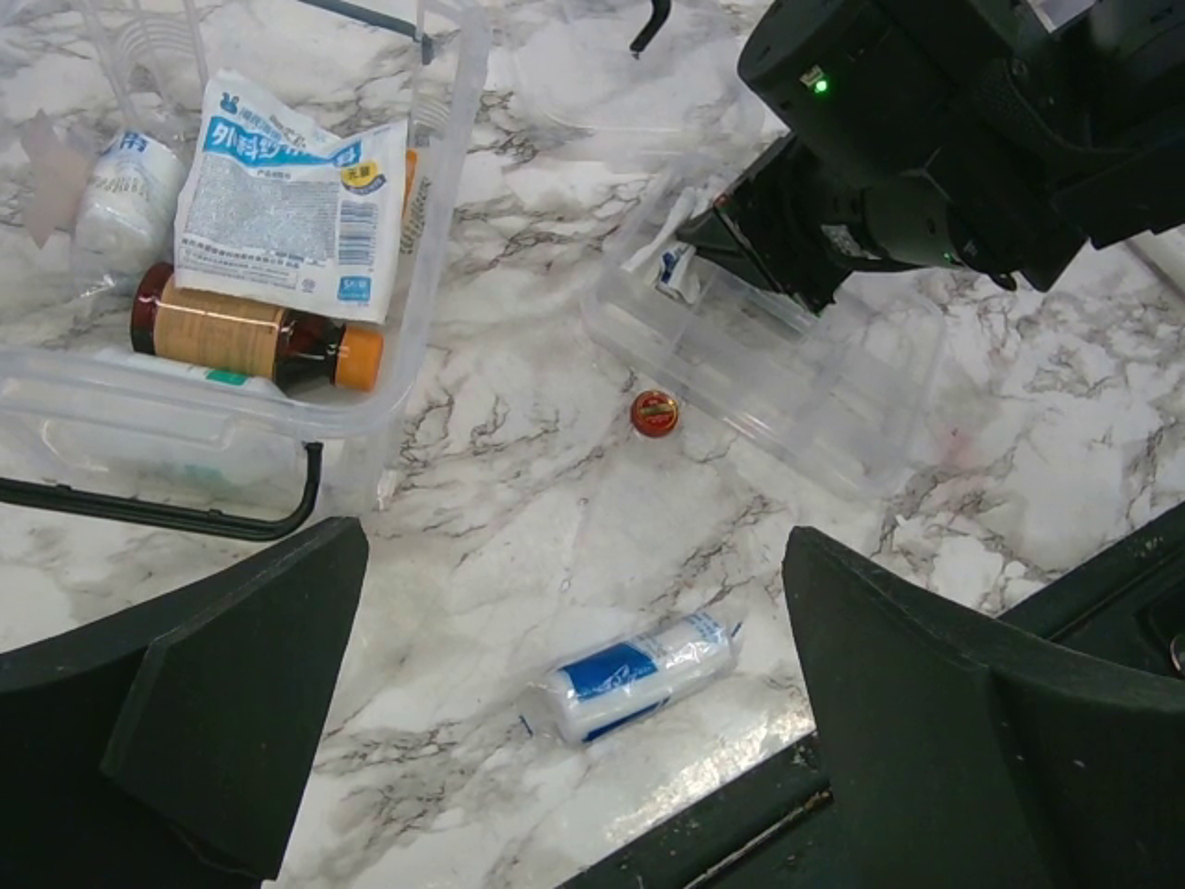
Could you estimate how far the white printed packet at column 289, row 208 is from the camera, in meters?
around 0.317 m
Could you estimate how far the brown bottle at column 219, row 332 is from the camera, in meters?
around 0.305 m
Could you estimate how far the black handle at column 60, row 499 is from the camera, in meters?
around 0.236 m
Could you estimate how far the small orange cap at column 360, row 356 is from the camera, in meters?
around 0.326 m
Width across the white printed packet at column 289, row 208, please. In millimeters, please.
around 88 mm
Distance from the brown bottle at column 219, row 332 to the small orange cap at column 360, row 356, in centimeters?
around 5.8 cm
